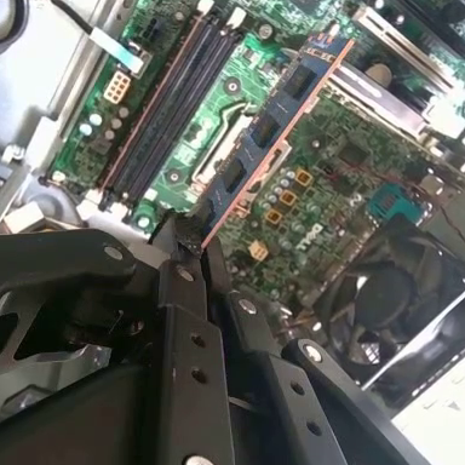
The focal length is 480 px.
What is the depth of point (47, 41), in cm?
32.2
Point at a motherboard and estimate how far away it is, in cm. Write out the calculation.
Position in the image: (154, 131)
Opposite edges: (130, 16), (418, 179)
Span in pixels = sqrt((418 - 130)^2 + (179 - 16)^2) = 331 px
Actual span: about 23.5 cm
Depth = focal length * actual span / span in pixels = 480 * 23.5 / 331 = 34.1 cm
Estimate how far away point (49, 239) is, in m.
0.104
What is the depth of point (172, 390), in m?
0.076
